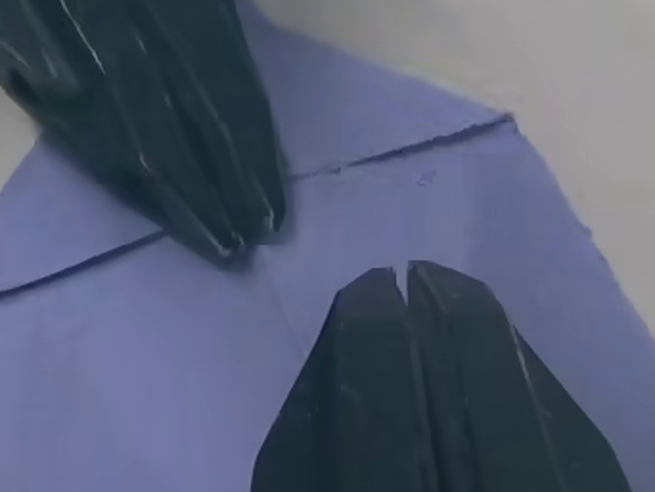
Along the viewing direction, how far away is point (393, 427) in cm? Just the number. 6.5
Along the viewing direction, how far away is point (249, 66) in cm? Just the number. 11.1
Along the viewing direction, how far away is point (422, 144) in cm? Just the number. 12.3
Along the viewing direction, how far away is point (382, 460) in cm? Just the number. 6.2
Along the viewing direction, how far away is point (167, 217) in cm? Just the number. 10.8
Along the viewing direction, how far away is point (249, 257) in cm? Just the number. 10.8
